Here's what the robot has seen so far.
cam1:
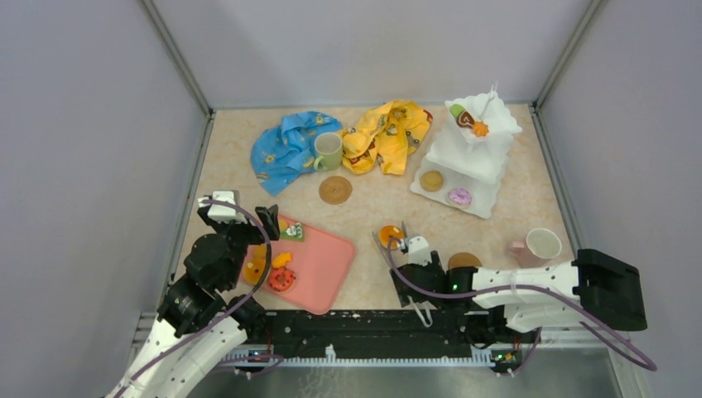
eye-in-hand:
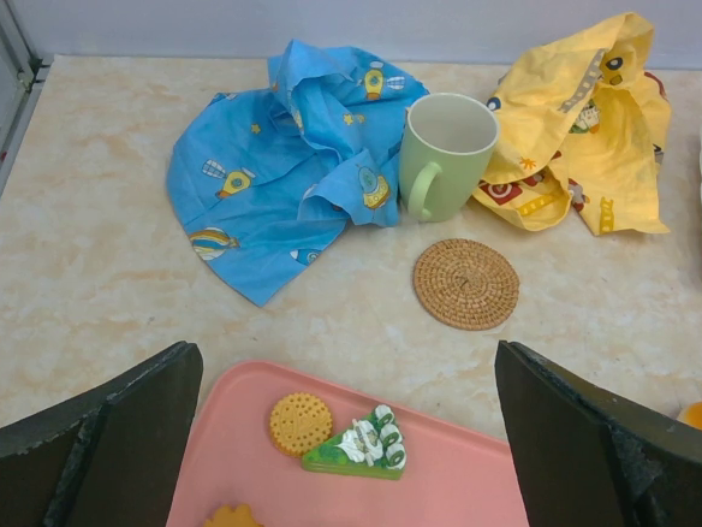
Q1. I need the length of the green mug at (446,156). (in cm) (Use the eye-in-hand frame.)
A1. 11.9

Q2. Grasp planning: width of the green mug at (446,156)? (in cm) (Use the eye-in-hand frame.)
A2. 7.7

